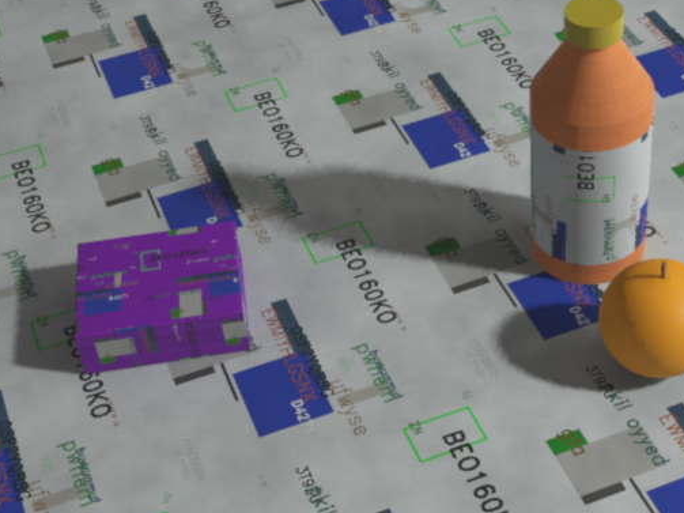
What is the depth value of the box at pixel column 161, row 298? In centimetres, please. It's about 79.5 cm away.
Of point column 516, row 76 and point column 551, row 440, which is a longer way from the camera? Point column 516, row 76.
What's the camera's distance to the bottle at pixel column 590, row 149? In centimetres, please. Somewhere near 74.9 cm.
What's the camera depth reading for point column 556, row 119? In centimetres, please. Roughly 74.6 cm.
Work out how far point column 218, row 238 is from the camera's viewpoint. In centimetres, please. About 82.7 cm.
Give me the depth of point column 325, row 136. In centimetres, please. Around 93.6 cm.
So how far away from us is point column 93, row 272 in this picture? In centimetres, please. 81.6 cm or so.
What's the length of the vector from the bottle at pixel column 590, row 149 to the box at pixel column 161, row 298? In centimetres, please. The distance is about 24.4 cm.
